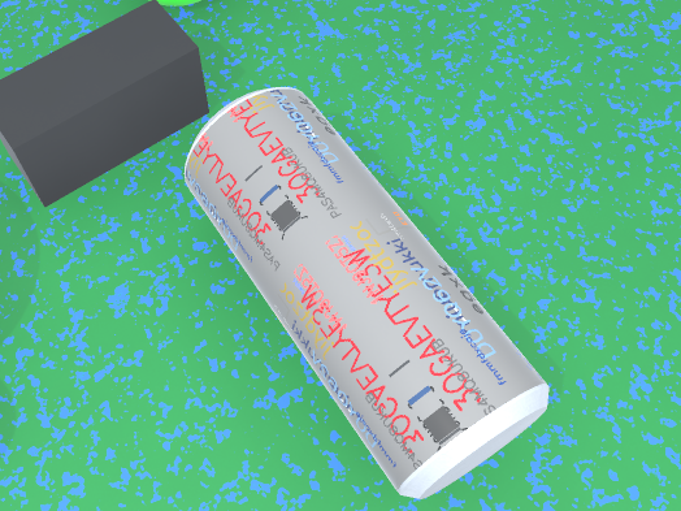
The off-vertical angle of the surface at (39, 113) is 90 deg.
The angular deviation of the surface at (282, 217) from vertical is 61 deg.
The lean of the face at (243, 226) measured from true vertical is 31 deg.
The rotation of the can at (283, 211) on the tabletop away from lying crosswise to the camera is 56 deg.
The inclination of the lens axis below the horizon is 62 deg.
